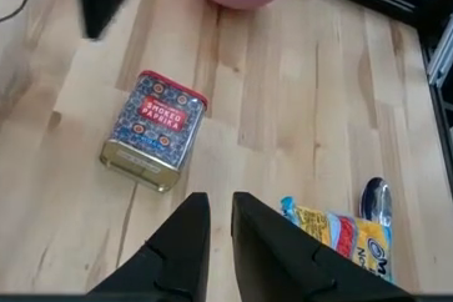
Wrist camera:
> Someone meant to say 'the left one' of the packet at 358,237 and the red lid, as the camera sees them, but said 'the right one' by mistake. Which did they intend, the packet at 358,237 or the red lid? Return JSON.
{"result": "the red lid"}
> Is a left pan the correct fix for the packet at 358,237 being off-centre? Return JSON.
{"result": "no"}
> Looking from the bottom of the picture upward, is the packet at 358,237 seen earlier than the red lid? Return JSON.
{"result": "yes"}
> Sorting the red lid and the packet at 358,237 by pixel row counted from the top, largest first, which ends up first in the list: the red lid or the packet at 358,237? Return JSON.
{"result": "the packet"}
